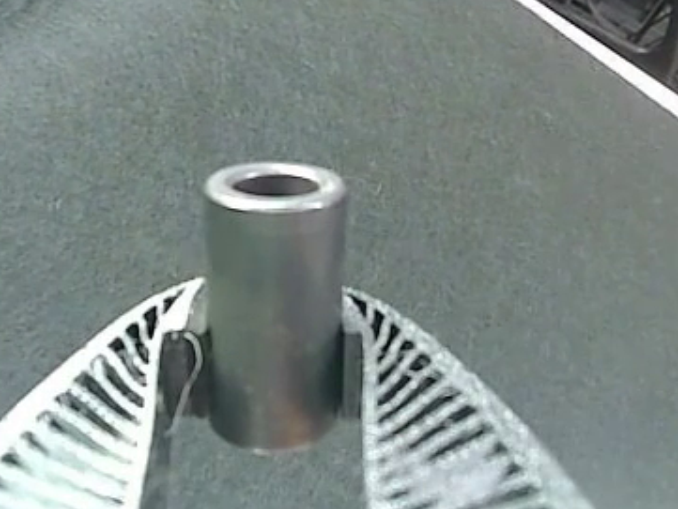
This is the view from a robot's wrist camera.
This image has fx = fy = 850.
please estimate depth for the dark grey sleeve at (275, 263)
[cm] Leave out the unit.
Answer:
11.6
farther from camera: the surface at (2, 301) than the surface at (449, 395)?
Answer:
Yes
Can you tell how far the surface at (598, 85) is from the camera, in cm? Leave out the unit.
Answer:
42.4
